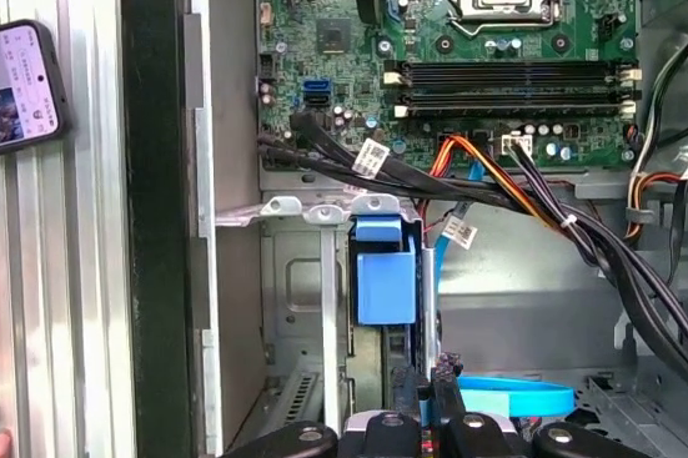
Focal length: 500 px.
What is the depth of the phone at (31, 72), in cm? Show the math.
Actual span ≈ 8.1 cm
Endpoints: (31, 20), (31, 145)
Apparent span = 145 - 20 = 125 px
Distance from the camera = focal length * actual span / apparent span = 500 * 8.1 / 125 = 32.4 cm
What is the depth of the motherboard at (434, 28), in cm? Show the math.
Actual span ≈ 24.4 cm
Endpoints: (259, 28), (634, 28)
Apparent span = 634 - 259 = 375 px
Distance from the camera = focal length * actual span / apparent span = 500 * 24.4 / 375 = 32.5 cm
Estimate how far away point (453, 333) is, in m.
0.342
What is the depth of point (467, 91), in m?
0.314
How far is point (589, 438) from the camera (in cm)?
10.6
